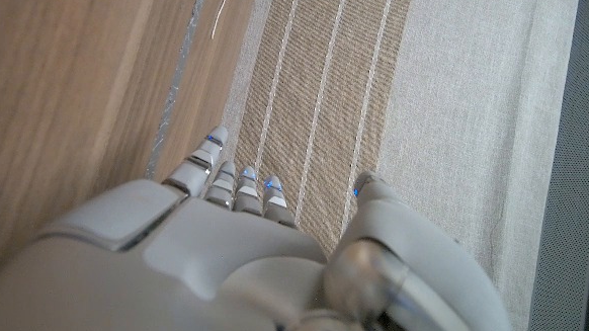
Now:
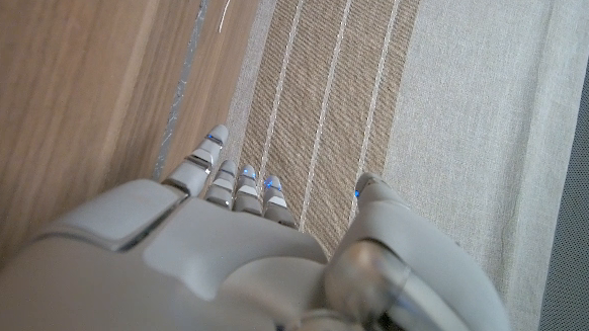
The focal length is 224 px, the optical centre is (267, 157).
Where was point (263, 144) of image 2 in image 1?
[256, 149]
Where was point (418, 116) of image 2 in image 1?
[408, 122]
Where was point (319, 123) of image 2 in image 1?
[311, 129]
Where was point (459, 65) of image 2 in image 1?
[447, 72]
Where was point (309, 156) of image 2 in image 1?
[301, 161]
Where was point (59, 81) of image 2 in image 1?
[47, 87]
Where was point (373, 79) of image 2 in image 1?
[365, 85]
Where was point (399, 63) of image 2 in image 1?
[388, 70]
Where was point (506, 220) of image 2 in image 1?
[494, 223]
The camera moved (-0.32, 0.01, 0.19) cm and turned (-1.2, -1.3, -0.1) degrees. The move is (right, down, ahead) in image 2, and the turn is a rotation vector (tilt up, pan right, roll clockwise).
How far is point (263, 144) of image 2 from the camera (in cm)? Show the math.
Match in image 1: (256, 149)
Lens distortion: small
Without the rotation = (256, 149) rotated by (1.2, 1.3, 0.1) degrees = (261, 144)
Disparity in x = 261 − 263 = -2 px, too small to triangulate
Depth ≈ 47.2 cm
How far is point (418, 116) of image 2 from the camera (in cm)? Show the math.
Match in image 1: (408, 122)
Lens distortion: small
Without the rotation = (408, 122) rotated by (1.2, 1.3, 0.1) degrees = (416, 117)
Disparity in x = 416 − 418 = -2 px, too small to triangulate
Depth ≈ 49.7 cm
